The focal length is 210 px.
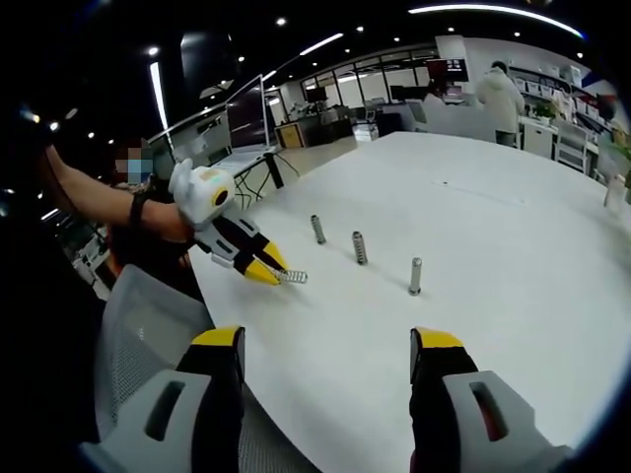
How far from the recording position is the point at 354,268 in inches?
12.81

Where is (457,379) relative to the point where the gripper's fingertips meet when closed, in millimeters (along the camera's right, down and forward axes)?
(38, -18, -81)

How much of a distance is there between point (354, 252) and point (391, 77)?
631.1 cm

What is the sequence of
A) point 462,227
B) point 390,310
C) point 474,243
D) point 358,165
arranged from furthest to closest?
point 358,165 > point 462,227 > point 474,243 > point 390,310

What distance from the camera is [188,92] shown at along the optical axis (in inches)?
135.57

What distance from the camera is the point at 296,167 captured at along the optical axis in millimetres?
3592

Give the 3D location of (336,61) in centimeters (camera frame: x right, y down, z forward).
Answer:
(36.8, -515.7, 433.4)

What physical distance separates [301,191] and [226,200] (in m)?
0.405

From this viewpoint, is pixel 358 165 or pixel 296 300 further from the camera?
pixel 358 165

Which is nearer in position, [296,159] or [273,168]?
[273,168]

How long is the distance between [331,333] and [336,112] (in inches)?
221.07

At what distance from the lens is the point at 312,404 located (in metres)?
0.176

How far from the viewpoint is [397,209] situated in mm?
424

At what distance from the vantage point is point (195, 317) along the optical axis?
1.018 feet

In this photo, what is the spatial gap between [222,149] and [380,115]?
419.6 centimetres

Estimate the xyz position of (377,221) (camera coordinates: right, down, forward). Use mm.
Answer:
(107, -40, 409)

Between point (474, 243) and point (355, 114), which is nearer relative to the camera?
point (474, 243)

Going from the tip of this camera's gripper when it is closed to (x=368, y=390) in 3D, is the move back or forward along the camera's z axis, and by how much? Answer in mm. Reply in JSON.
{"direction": "forward", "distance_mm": 50}

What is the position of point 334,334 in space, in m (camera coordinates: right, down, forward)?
(0.014, 0.117, 0.243)

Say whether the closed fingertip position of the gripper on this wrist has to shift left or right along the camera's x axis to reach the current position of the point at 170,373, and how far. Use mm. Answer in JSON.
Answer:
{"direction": "left", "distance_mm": 56}

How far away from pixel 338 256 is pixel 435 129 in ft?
3.825

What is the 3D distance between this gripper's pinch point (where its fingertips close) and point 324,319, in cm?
14.5

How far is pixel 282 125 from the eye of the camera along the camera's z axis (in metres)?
4.762

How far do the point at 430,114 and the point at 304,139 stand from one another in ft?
13.777

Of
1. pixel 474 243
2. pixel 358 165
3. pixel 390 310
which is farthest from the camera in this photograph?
pixel 358 165

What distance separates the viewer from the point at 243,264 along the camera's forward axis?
253mm

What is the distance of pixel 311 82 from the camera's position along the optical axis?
15.830ft
